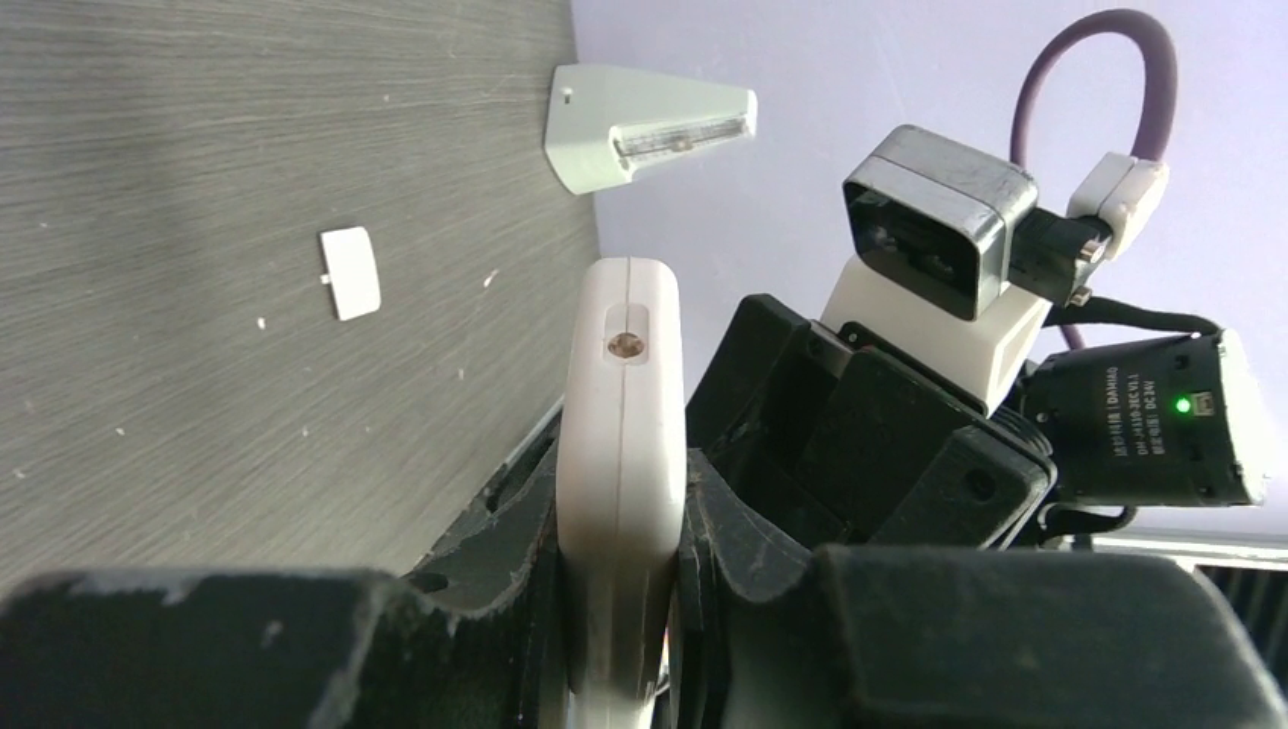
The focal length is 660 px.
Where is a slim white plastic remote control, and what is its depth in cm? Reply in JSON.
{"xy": [618, 477], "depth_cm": 8.1}
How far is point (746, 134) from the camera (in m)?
0.642
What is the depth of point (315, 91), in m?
0.346
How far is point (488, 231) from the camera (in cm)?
53.2
